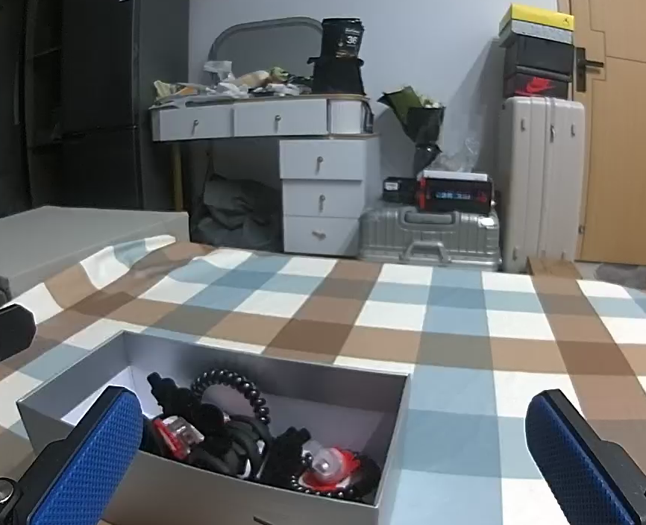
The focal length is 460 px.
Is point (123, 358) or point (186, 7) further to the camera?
point (186, 7)

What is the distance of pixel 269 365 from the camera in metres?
0.245

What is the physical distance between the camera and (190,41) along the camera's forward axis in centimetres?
219.4

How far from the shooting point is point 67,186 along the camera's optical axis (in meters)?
2.093

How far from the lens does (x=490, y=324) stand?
0.422 meters

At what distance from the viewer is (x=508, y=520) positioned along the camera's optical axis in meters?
0.194

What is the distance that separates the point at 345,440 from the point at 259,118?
164.8cm

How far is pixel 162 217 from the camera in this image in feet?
2.303

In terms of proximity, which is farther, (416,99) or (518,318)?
(416,99)

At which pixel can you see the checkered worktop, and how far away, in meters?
(474, 337), 0.397 meters

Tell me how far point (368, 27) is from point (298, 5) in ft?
1.224

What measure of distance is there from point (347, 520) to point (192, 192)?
218.7cm

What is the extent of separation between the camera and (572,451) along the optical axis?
0.079 metres

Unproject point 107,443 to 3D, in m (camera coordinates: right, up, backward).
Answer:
(-0.047, -0.040, -0.087)

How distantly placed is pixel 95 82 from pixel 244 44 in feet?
2.465

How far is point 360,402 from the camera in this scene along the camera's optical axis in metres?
0.236

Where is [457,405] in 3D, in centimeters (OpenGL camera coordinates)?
(9.3, -9.9, -30.0)

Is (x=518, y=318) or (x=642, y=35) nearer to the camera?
(x=518, y=318)
